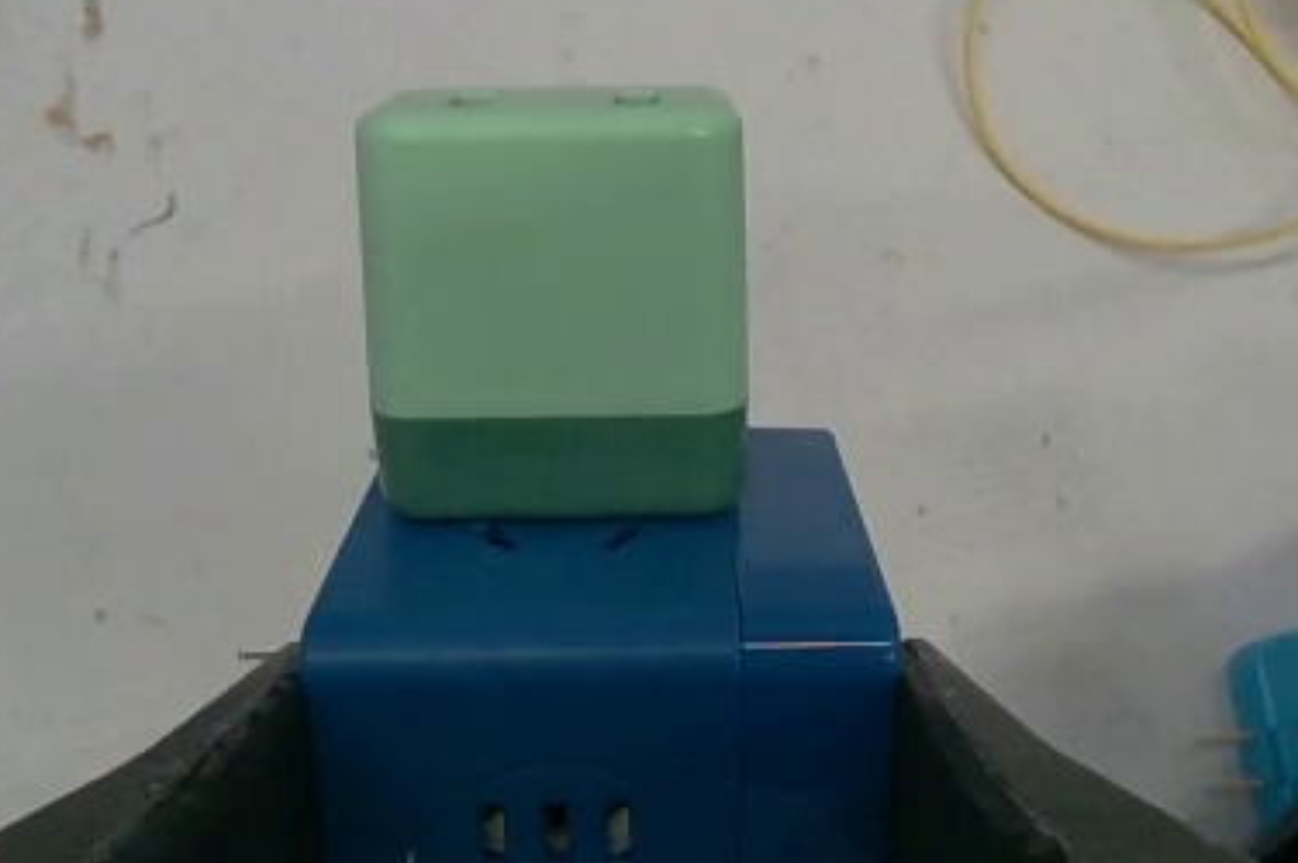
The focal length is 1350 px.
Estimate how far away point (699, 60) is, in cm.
40.8
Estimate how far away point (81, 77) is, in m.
0.376
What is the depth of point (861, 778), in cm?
13.2
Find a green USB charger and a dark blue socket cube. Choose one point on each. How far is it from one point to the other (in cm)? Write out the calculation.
Green USB charger: pixel (550, 229), depth ≈ 13.6 cm
Dark blue socket cube: pixel (605, 740), depth ≈ 12.9 cm
Offset across the image ≈ 5.0 cm
Depth offset = 13.6 - 12.9 = 0.7 cm
Straight-line distance = √(offset across the image² + depth offset²) = √(5.0² + 0.7²) = 5.0 cm
